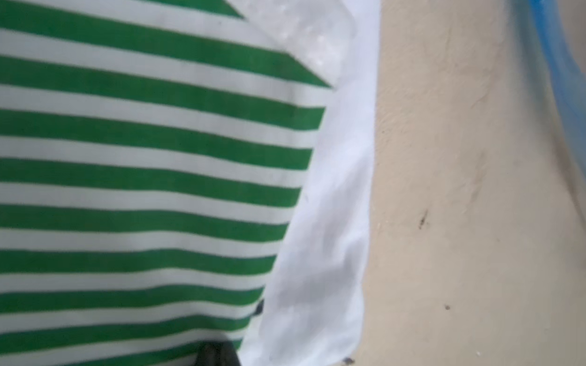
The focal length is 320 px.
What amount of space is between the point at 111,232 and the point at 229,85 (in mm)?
42

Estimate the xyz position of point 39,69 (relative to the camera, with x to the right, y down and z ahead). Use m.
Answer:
(-0.049, -0.021, 0.052)

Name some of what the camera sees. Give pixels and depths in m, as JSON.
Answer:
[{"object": "white garment", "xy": [321, 249], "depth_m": 0.107}]

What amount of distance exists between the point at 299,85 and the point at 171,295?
59 millimetres

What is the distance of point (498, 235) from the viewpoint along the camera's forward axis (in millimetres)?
175

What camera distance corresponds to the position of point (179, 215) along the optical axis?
7.3 centimetres

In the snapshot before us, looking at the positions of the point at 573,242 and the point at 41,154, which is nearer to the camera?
the point at 41,154

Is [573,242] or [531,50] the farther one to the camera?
[573,242]

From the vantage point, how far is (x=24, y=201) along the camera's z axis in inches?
2.16

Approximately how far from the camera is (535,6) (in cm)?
14.8

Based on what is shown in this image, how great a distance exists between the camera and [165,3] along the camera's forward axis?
60 mm

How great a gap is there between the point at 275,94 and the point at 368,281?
3.75 inches

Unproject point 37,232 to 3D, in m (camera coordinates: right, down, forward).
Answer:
(-0.055, 0.010, 0.057)

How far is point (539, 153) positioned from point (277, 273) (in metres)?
0.141

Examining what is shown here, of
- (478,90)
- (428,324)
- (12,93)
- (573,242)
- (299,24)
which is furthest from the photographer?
(573,242)

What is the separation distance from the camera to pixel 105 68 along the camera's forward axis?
57mm

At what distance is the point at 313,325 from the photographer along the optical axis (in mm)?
109

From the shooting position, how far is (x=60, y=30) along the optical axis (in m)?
0.052
